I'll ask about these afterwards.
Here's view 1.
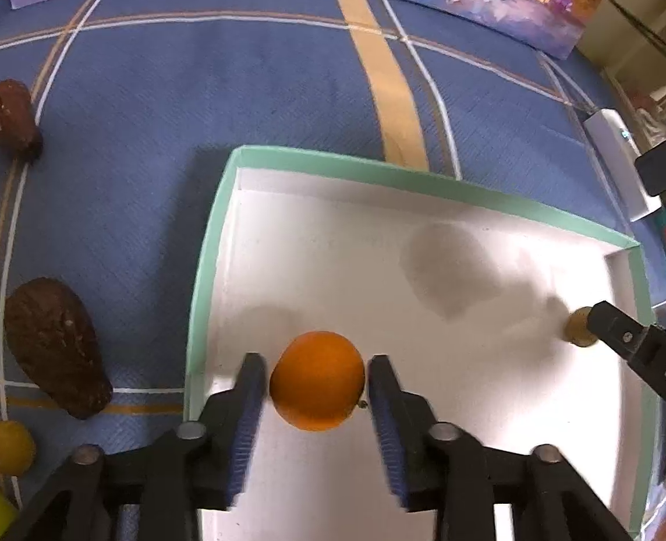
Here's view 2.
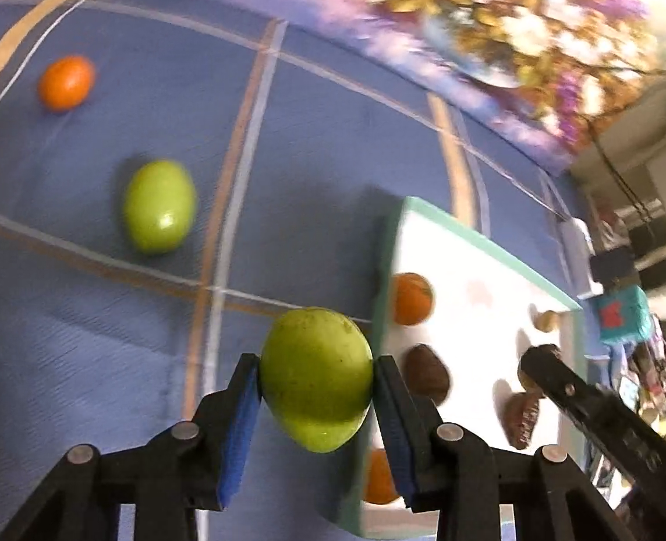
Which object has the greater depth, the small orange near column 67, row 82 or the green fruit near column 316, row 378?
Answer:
The small orange.
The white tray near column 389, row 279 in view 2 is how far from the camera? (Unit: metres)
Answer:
About 0.225 metres.
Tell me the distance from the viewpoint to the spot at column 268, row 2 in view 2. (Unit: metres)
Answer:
About 0.285 metres.
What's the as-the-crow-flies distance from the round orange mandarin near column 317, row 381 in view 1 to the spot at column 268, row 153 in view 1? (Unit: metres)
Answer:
About 0.087 metres.
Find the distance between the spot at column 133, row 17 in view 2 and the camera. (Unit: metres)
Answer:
About 0.219 metres.
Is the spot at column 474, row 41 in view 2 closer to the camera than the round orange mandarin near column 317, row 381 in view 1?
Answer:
No.
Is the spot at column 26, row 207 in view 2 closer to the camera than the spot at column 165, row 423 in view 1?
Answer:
No.
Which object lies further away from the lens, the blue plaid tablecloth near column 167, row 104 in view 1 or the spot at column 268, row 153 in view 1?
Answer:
The blue plaid tablecloth near column 167, row 104 in view 1.
